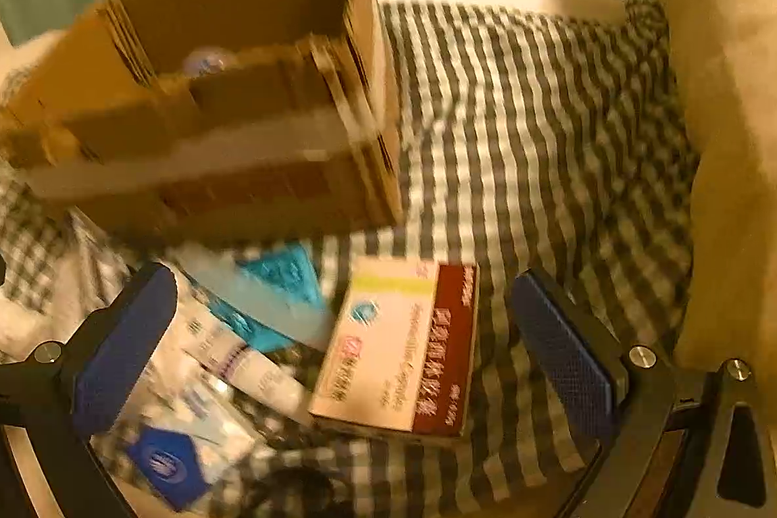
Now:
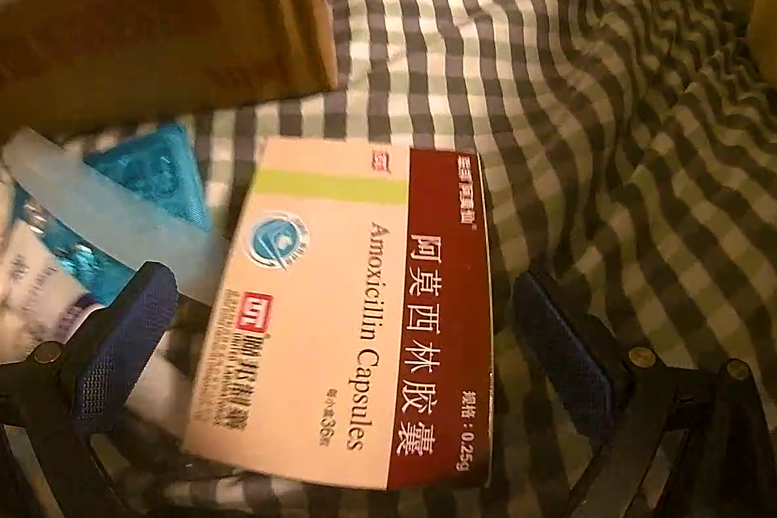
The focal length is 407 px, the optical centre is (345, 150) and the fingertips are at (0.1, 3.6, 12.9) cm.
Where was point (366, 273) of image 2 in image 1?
[410, 328]
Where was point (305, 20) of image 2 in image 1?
[379, 190]
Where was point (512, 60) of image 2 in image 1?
[519, 194]
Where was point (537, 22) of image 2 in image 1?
[539, 163]
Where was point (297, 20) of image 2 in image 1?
[375, 190]
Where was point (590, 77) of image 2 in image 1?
[564, 207]
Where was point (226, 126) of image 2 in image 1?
[332, 247]
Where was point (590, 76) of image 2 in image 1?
[564, 206]
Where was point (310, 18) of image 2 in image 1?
[382, 188]
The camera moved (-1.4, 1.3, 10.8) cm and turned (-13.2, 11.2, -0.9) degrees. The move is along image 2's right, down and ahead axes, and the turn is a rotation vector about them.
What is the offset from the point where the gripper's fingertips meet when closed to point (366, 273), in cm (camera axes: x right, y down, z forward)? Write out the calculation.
In image 1: (410, 328)
Lens distortion: too large to triangulate
Depth ≈ 10.3 cm
Right of the camera = (x - centre x) · depth / focal length = (366 - 345) · 10.3 / 407 = 0.5 cm
Down from the camera = (y - centre y) · depth / focal length = (273 - 150) · 10.3 / 407 = 3.1 cm
From the fingertips = (right, down, depth) - fingertips = (0.5, 3.1, 10.3) - (0.1, 3.6, 12.9) = (0.4, -0.5, -2.6) cm
Between the fingers? maybe
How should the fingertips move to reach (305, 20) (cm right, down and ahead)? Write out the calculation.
In image 1: (379, 190)
Lens distortion: too large to triangulate
Depth ≈ 13.8 cm
Right of the camera ≈ -1.4 cm
Down from the camera ≈ -4.6 cm
From the fingertips = (right, down, depth) - fingertips = (-1.4, -4.6, 13.8) - (0.1, 3.6, 12.9) = (-1.5, -8.2, 0.9) cm
Between the fingers? no
